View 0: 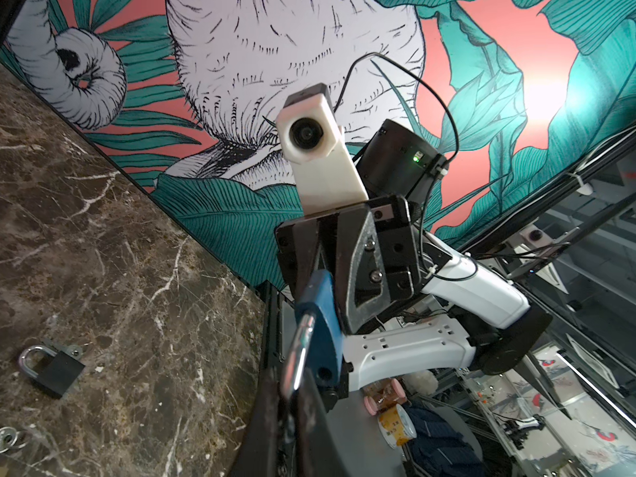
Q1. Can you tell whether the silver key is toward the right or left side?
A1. Left.

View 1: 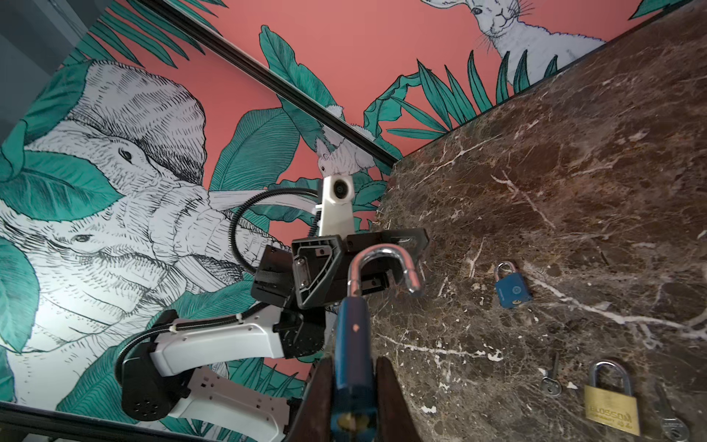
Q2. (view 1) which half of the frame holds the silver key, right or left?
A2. Right.

